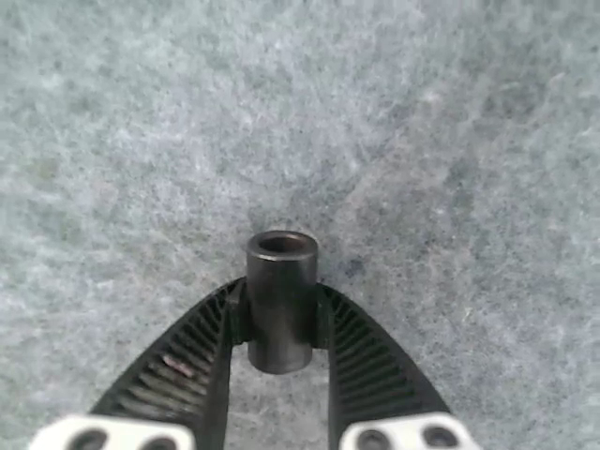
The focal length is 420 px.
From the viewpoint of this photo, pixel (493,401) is 13.6 cm away.
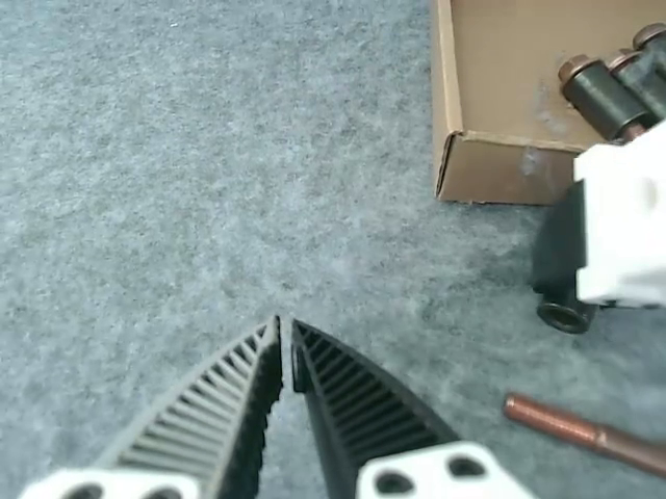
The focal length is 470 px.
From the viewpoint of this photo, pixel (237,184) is 20.9 cm away.
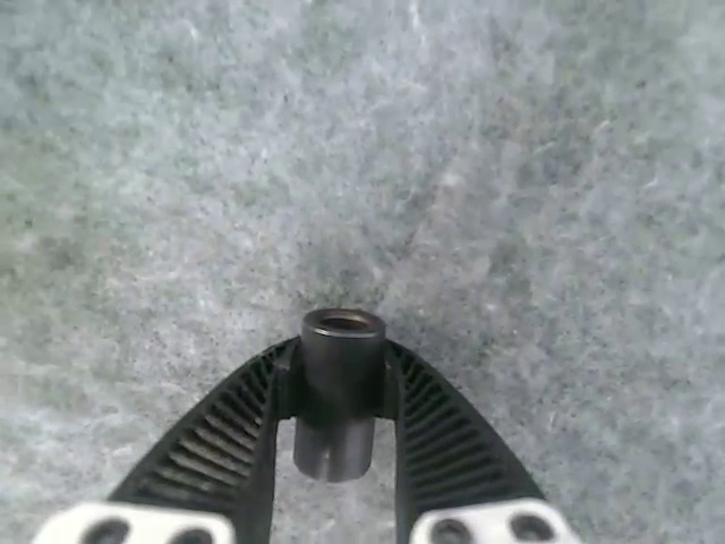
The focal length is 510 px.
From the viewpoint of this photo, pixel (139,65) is 11.0 cm away.
